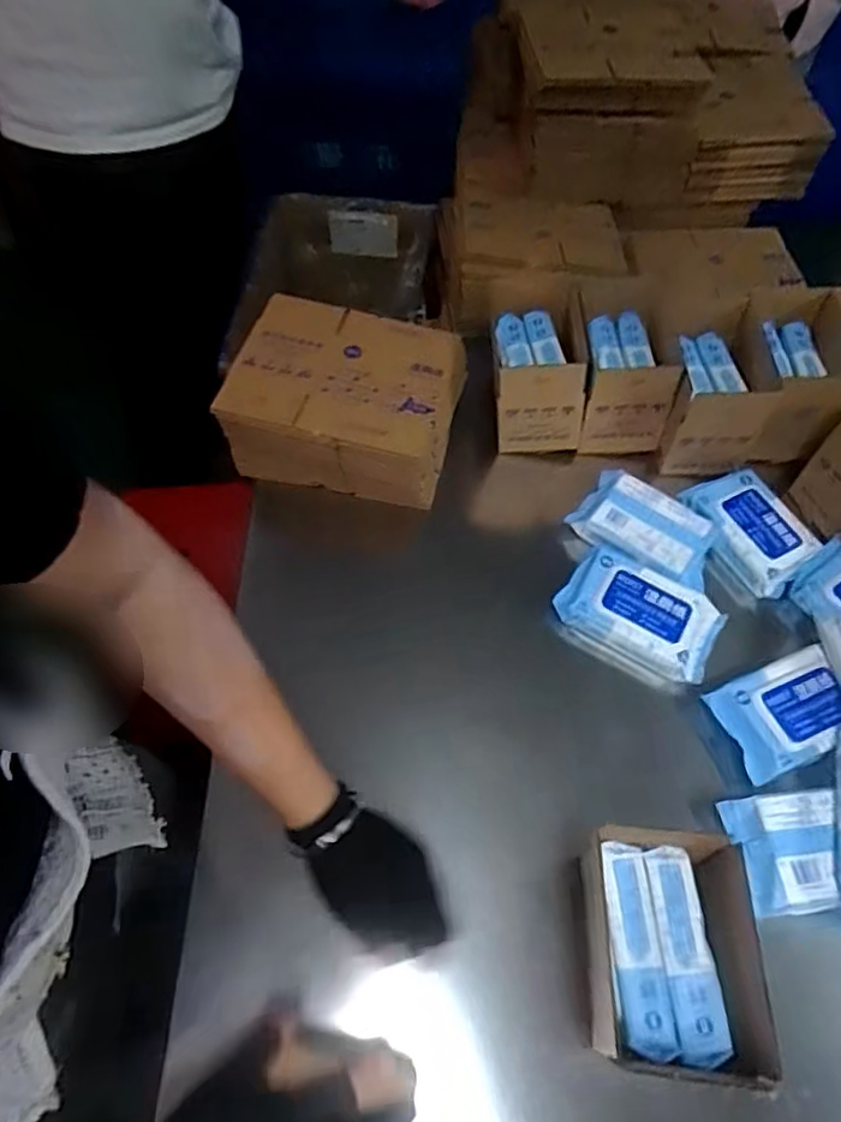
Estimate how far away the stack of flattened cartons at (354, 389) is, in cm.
86.4
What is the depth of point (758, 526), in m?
0.821
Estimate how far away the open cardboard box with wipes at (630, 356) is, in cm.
86.5
